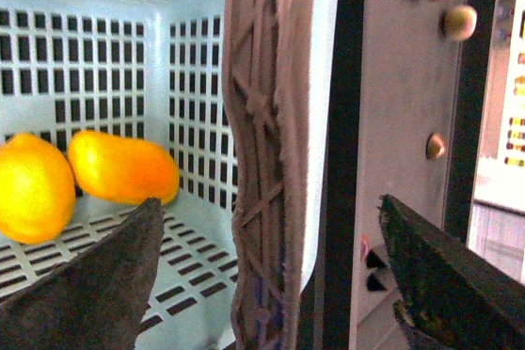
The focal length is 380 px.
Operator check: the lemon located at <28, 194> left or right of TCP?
left
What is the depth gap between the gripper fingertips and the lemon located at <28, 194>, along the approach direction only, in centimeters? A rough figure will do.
14
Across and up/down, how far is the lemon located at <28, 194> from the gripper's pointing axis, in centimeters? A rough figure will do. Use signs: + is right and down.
[-16, 11]
